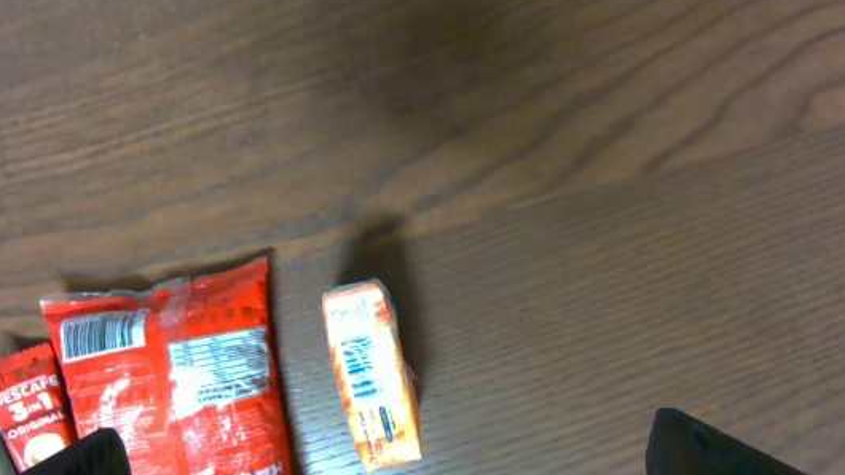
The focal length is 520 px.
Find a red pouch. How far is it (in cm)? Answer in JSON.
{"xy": [19, 381], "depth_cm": 24.1}
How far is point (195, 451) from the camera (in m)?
0.234
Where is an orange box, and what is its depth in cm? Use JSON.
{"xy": [373, 378], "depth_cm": 20.8}
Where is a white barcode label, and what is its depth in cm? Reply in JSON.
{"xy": [101, 333], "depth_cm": 23.5}
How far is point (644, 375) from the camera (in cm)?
25.6
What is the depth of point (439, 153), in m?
0.258
